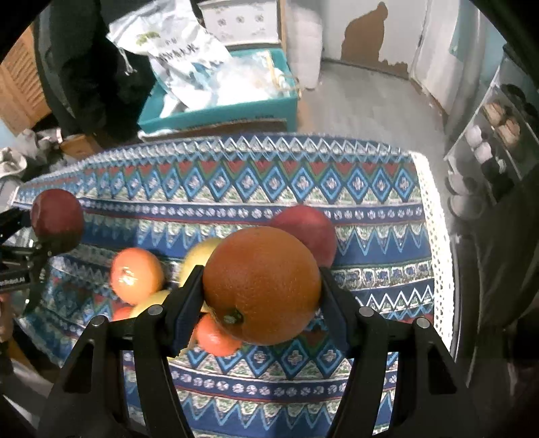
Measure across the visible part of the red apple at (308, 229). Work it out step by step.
True size ≈ 6.0 cm
Edges: (284, 210), (336, 251)
Size in the image = √((336 - 284)² + (251 - 210)²) = 66 px
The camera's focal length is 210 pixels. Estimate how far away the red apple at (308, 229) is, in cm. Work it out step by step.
Distance = focal length × true size / size in the image = 210 × 6.0 / 66 = 19.1 cm
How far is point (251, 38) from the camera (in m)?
0.441
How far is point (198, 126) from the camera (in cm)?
39.7
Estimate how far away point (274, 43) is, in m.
0.452
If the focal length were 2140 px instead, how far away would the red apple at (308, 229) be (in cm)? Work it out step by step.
Distance = focal length × true size / size in the image = 2140 × 6.0 / 66 = 194.5 cm
